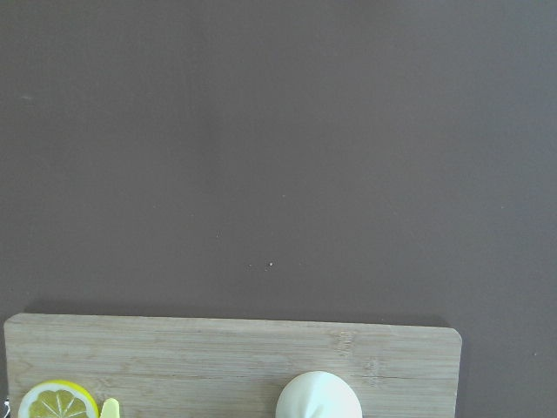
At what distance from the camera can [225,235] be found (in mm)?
302

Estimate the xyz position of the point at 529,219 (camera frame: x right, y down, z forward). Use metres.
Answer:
(0.185, 0.006, 0.298)

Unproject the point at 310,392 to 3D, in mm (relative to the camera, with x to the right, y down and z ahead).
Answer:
(21, 122, 274)

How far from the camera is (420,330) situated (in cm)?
29.6

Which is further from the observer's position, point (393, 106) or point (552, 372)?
point (552, 372)

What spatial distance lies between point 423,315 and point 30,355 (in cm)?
29.4

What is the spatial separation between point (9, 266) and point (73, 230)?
5.9 cm

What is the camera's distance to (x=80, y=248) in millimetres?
304

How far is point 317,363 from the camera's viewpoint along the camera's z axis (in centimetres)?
29.6

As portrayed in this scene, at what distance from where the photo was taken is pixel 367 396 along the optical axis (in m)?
0.299

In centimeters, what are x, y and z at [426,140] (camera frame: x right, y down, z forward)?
(10.6, -5.1, 29.1)

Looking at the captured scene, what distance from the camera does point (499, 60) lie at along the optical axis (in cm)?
28.3

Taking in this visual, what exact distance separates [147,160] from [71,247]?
0.088 metres

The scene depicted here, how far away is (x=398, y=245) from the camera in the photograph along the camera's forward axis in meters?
0.302

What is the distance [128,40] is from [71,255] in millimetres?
163

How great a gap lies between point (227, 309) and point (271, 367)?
5.4cm

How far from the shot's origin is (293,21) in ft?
0.924

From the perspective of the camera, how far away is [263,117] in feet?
0.953

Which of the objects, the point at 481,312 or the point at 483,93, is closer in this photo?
the point at 483,93

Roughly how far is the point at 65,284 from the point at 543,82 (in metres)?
0.379
